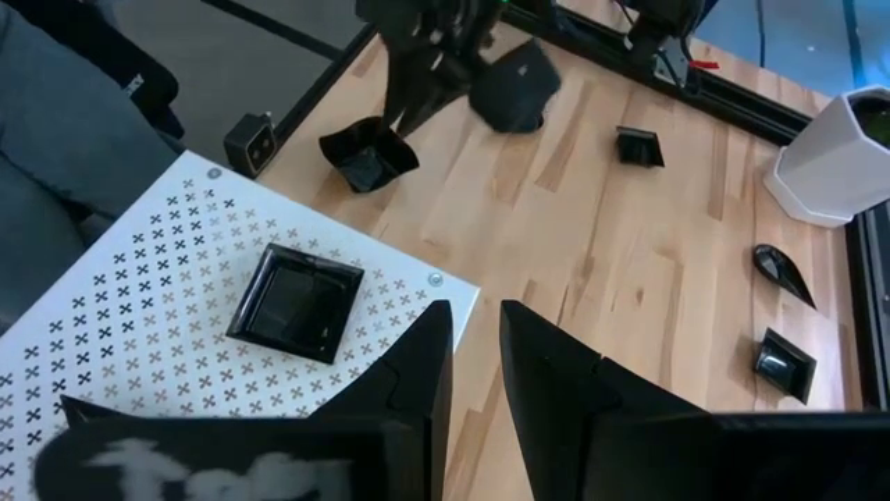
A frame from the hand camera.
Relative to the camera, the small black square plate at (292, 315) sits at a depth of 0.27 m.
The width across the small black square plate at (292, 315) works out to 0.06 m.
